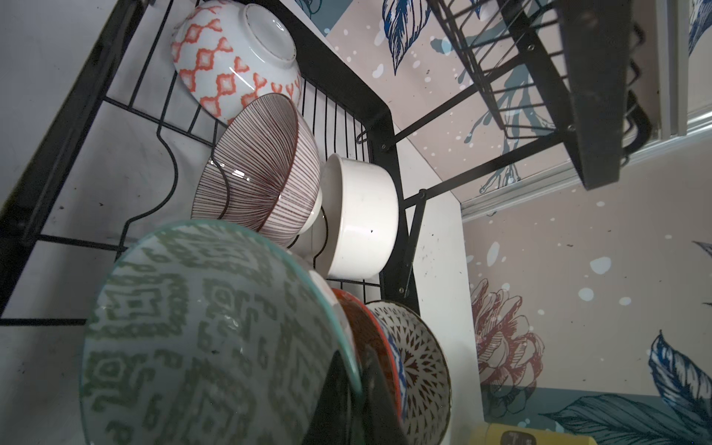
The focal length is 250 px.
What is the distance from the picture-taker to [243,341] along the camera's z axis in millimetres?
135

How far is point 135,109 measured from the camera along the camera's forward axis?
0.190 metres

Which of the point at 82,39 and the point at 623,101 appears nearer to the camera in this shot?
the point at 623,101

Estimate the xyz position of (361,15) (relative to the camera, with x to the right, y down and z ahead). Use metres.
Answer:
(0.013, -0.341, 0.450)

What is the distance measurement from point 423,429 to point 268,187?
207 millimetres

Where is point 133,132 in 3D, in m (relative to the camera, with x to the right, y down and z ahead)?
(-0.165, -0.060, 0.187)

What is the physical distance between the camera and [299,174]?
140 millimetres

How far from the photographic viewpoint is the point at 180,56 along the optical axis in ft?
0.623

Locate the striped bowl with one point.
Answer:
[265, 170]

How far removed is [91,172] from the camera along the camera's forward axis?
16.3 centimetres

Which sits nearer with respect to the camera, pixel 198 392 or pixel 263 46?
pixel 198 392

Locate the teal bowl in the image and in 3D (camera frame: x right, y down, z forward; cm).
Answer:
(208, 327), at (-7.7, 5.4, 13.2)

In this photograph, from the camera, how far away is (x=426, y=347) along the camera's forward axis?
7.95 inches

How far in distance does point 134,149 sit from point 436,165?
62.6cm

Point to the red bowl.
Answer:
(366, 335)

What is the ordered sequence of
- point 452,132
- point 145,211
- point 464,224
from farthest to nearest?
point 464,224 → point 452,132 → point 145,211

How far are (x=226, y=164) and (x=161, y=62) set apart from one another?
109 millimetres

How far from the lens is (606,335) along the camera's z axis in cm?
43.6

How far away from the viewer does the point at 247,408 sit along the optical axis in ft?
0.419

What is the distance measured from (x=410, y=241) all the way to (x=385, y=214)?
0.318 feet
